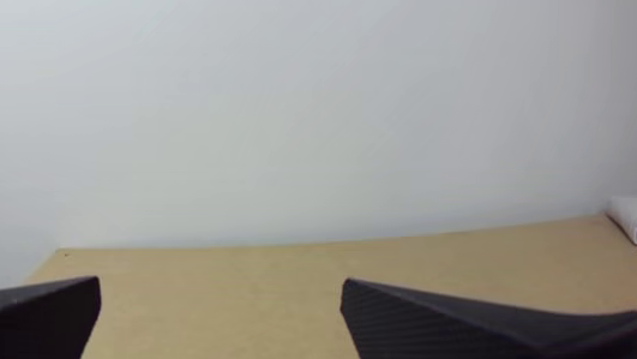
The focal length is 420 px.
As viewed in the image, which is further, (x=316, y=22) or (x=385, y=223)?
(x=385, y=223)

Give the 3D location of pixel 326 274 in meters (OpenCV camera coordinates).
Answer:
(0.012, 0.113, 0.493)

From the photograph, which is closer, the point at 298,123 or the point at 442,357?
the point at 442,357

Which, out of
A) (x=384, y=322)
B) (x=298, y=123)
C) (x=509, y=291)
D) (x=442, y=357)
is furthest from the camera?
(x=298, y=123)

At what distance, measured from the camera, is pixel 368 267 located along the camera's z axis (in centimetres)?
51.4

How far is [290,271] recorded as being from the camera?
49.5 cm

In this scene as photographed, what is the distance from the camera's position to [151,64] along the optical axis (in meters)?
0.494

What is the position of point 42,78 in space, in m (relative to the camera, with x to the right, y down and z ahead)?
(-0.364, -0.141, 0.457)

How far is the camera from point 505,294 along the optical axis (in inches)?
16.87

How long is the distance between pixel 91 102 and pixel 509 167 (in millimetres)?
661

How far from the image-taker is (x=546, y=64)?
0.643 meters

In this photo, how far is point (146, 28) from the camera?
482 mm

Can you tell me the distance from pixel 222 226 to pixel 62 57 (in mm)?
325

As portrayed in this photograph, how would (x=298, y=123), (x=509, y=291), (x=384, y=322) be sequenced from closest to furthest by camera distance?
(x=384, y=322) < (x=509, y=291) < (x=298, y=123)

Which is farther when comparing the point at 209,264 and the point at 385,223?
the point at 385,223

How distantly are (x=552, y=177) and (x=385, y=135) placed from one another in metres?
0.372

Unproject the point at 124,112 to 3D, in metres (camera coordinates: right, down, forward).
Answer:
(-0.252, -0.090, 0.498)

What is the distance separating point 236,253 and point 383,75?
1.054 ft

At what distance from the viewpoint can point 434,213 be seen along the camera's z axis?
0.647 m

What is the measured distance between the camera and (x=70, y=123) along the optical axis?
18.91 inches

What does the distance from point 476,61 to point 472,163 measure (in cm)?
16.1

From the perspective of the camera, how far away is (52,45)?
45.2cm

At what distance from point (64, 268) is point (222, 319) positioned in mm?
246
